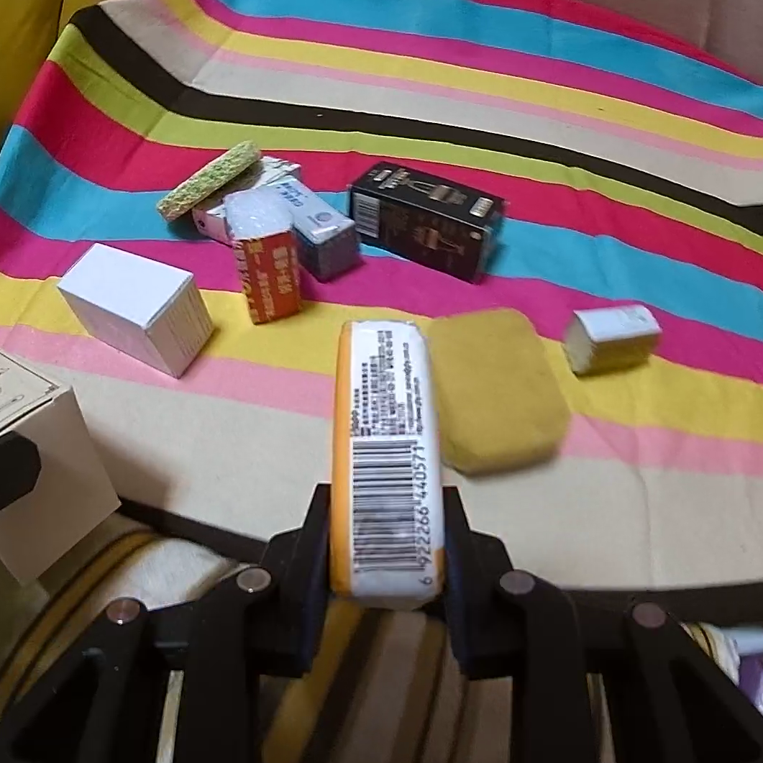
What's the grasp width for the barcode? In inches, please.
0.6 inches
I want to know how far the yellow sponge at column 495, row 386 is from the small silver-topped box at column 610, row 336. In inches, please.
2.8 inches
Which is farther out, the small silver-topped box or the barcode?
The small silver-topped box
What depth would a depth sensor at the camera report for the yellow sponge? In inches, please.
6.7 inches
